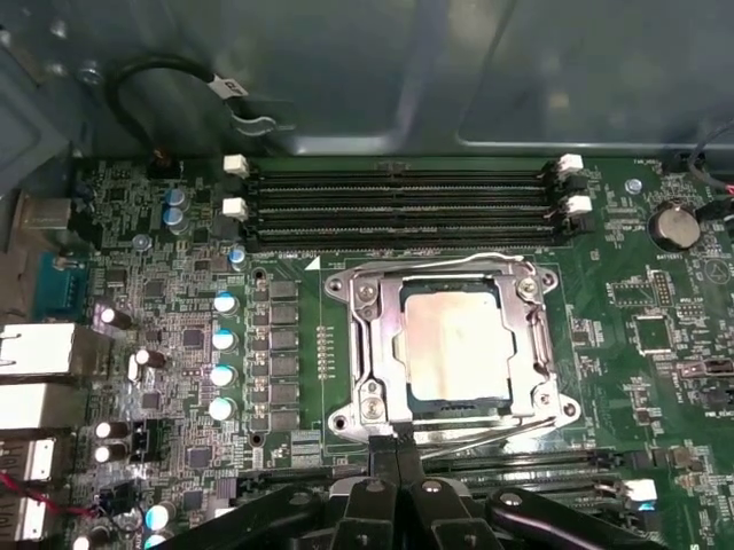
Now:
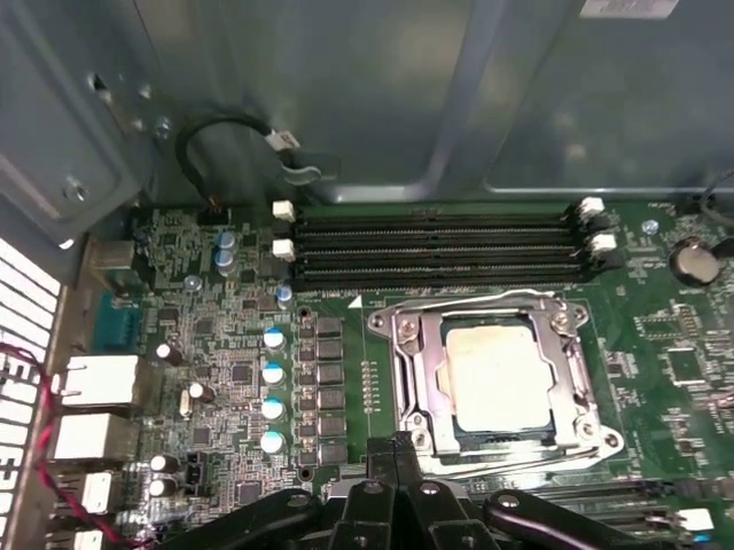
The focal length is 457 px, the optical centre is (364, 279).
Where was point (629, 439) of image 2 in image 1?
[586, 408]
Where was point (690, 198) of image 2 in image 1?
[678, 156]
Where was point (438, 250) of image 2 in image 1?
[403, 209]
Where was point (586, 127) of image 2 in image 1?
[566, 77]
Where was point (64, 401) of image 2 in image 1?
[1, 370]
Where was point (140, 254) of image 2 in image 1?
[81, 213]
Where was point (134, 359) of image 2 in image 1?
[71, 327]
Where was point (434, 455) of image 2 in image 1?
[386, 422]
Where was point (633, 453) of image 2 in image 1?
[590, 422]
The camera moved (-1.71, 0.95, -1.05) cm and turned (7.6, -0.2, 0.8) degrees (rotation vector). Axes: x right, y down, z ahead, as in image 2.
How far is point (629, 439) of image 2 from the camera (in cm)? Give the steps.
Same point in image 1: (586, 408)
Lens distortion: small
With the camera's turn undone = (586, 408) rotated by (-7.6, 0.2, -0.8) degrees = (601, 473)
Disparity in y = 473 - 439 = 34 px
Pixels from centre = 473 - 279 = 194 px
Depth = (focal length × move down - pixels from centre × move ahead) / disparity = (457 × 0.95 - 194 × (-1.05)) / 34 = (434.15 - (-203.7)) / 34 = 637.85 / 34 = 18.8 cm
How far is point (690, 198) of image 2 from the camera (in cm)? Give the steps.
Same point in image 1: (678, 156)
Lens distortion: small
With the camera's turn undone = (678, 156) rotated by (-7.6, 0.2, -0.8) degrees = (671, 215)
Disparity in x = 671 - 690 = -19 px
Pixels from centre = 671 - 364 = 307 px
Depth = (focal length × move right - pixels from centre × move ahead) / disparity = (457 × (-1.71) - 307 × (-1.05)) / (-19) = (-781.47 - (-322.35)) / (-19) = -459.12 / (-19) = 24.2 cm
